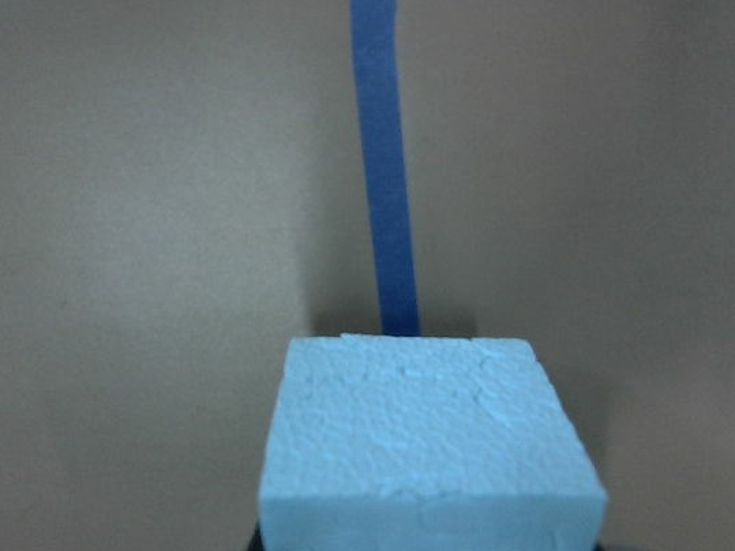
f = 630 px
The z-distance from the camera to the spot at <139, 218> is 6.3 in.
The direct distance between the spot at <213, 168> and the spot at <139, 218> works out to 0.9 in.
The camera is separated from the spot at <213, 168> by 6.1 in.
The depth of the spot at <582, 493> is 4.2 in.
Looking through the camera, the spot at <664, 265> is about 6.2 in away.
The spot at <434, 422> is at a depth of 4.8 in.
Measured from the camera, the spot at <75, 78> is 5.9 in away.
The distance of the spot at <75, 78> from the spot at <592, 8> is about 4.7 in.
